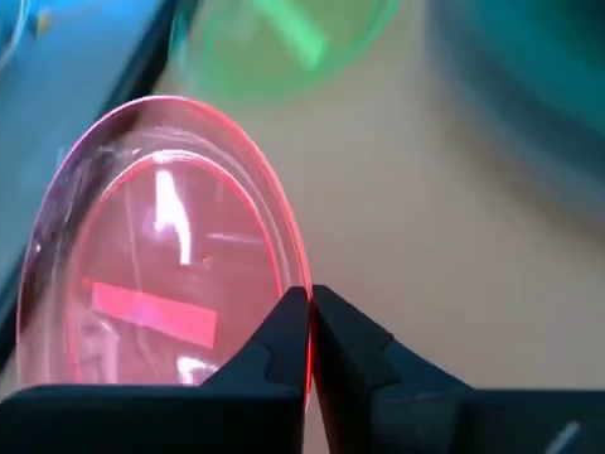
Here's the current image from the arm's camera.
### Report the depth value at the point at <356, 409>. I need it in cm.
approximately 6.8 cm

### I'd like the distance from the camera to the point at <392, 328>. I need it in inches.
approximately 6.1 in

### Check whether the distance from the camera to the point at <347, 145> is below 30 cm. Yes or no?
yes

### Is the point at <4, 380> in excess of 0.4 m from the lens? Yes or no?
no

